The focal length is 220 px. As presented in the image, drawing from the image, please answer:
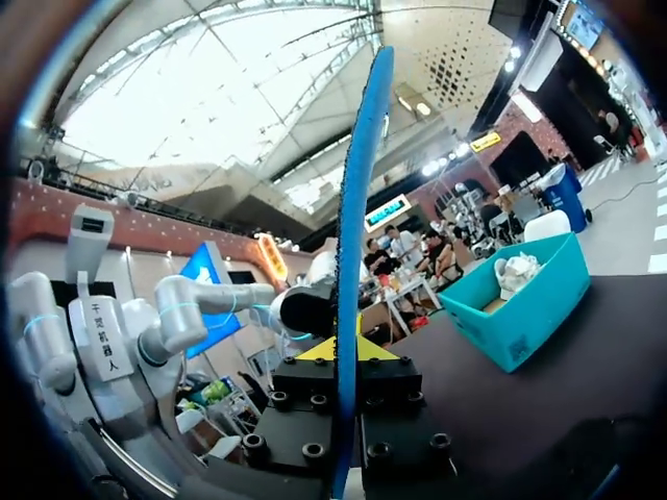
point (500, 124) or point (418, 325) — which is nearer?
point (418, 325)

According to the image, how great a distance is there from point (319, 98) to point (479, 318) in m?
5.07

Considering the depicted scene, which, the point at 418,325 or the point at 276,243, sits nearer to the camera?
the point at 418,325

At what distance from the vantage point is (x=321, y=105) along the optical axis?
4.07 metres

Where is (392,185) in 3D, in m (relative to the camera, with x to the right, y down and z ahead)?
(1.409, -2.254, 6.698)

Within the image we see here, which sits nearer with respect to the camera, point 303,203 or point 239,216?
point 239,216

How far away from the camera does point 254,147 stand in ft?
13.39

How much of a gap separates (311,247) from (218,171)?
400.4 centimetres

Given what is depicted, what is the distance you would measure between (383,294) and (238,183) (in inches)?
164.16

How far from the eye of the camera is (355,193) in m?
0.06

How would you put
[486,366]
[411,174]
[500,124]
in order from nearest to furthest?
[486,366]
[500,124]
[411,174]

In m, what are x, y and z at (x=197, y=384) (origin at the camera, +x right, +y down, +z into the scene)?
(-1.446, 1.234, 1.463)

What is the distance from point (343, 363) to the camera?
0.227 feet

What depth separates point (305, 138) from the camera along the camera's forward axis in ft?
15.38

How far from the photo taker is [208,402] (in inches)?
54.49

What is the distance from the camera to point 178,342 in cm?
38.1

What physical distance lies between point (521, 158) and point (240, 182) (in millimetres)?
6947

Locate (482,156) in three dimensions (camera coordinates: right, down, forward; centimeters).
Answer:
(362.3, -270.1, 471.5)

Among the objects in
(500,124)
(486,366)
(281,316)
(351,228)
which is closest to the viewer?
(351,228)

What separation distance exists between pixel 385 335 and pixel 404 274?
2.776 feet

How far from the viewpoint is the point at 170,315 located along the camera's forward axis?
0.38 meters

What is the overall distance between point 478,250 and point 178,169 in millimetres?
6433

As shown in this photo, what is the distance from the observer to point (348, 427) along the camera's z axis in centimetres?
6.7
